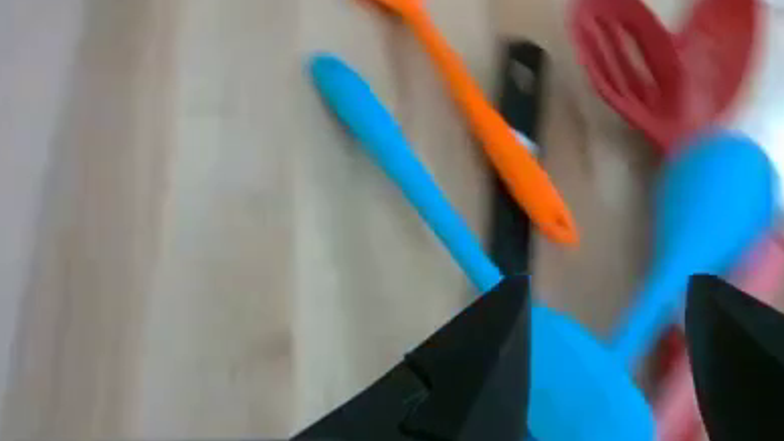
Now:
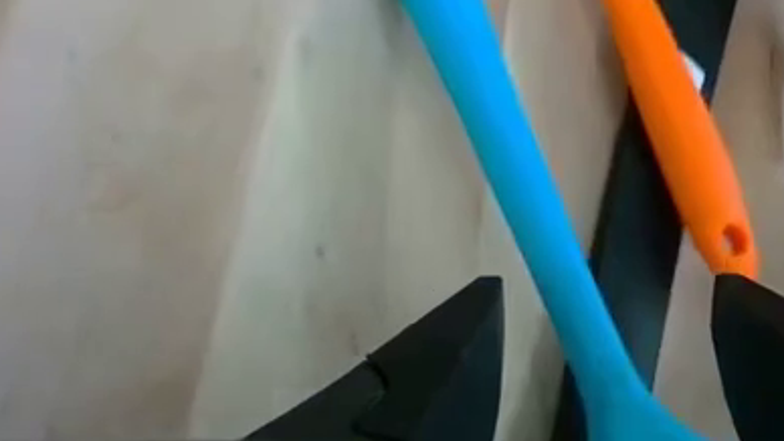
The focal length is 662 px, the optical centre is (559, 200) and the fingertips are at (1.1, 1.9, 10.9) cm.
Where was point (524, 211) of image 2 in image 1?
[445, 229]
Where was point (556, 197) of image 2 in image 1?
[460, 219]
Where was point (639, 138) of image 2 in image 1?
[499, 182]
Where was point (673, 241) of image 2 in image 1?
[525, 229]
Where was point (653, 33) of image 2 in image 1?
[497, 126]
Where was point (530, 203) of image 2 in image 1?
[448, 225]
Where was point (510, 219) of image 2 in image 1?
[439, 234]
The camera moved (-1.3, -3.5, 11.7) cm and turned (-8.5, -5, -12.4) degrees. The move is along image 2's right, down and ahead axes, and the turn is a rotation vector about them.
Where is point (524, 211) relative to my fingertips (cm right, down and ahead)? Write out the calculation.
Same point in image 1: (445, 229)
Lens distortion: small
Without the rotation = (445, 229) rotated by (8.5, 5, 12.4) degrees = (510, 113)
Parallax in y = 113 - 211 = -98 px
Pixels from centre = 113 - 200 = -87 px
Depth = (focal length * move down - pixels from centre * move ahead) / parallax = (662 * (-3.5) - (-87) * 11.7) / (-98) = (-2317 - (-1017.9)) / (-98) = -1299.1 / (-98) = 13.3 cm
Right of the camera = (x - centre x) * depth / focal length = (524 - 559) * 13.3 / 662 = -0.7 cm
Down from the camera = (y - centre y) * depth / focal length = (211 - 200) * 13.3 / 662 = 0.2 cm
Offset = (right, down, depth) - fingertips = (-0.7, 0.2, 13.3) - (1.1, 1.9, 10.9) = (-1.8, -1.7, 2.4) cm
Between the fingers? no
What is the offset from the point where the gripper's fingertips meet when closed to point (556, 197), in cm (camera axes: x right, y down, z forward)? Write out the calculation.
Same point in image 1: (460, 219)
Lens distortion: small
Without the rotation = (460, 219) rotated by (8.5, 5, 12.4) degrees = (526, 106)
Parallax in y = 106 - 197 = -91 px
Pixels from centre = 106 - 200 = -94 px
Depth = (focal length * move down - pixels from centre * move ahead) / parallax = (662 * (-3.5) - (-94) * 11.7) / (-91) = (-2317 - (-1099.8)) / (-91) = -1217.2 / (-91) = 13.4 cm
Right of the camera = (x - centre x) * depth / focal length = (556 - 559) * 13.4 / 662 = -0.1 cm
Down from the camera = (y - centre y) * depth / focal length = (197 - 200) * 13.4 / 662 = -0.1 cm
Offset = (right, down, depth) - fingertips = (-0.1, -0.1, 13.4) - (1.1, 1.9, 10.9) = (-1.2, -2.0, 2.5) cm
Between the fingers? no
